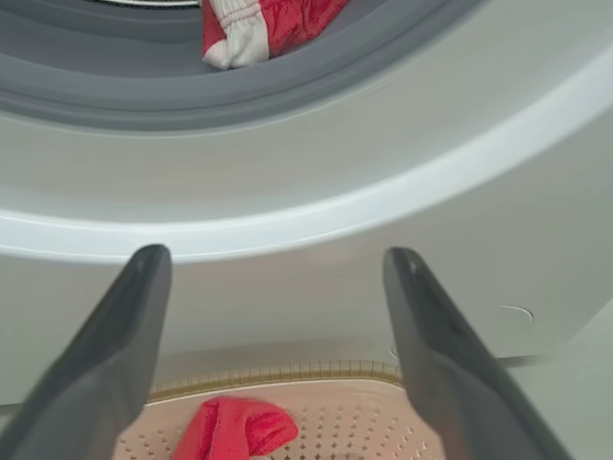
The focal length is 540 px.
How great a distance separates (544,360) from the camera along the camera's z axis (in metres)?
0.504

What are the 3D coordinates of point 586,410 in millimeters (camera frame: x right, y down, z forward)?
(250, 161, 489)

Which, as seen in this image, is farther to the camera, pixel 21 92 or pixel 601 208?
pixel 601 208

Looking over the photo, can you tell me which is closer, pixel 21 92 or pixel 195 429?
pixel 21 92

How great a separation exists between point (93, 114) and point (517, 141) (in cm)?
19.4

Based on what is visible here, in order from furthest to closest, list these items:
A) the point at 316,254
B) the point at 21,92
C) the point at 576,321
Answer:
the point at 576,321
the point at 316,254
the point at 21,92

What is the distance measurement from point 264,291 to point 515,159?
151mm

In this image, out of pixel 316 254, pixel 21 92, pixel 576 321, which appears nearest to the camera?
pixel 21 92

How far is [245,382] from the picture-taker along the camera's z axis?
0.344 meters

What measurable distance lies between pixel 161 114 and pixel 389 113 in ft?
0.331

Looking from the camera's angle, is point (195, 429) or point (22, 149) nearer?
point (22, 149)

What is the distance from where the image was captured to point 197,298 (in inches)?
12.00

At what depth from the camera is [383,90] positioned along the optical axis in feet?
0.748

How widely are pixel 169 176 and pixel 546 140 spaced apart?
17.8 cm

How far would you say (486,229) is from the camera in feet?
0.966

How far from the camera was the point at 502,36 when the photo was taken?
21.1cm

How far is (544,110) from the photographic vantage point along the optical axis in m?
0.244

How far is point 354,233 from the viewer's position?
28.2 cm

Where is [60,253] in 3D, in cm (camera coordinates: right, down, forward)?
(-12.2, 1.2, 26.2)

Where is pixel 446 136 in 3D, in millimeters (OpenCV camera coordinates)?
(67, -45, 258)

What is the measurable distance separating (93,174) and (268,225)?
0.091m

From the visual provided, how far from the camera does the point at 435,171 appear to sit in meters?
0.273

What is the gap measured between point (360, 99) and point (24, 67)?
14.0cm
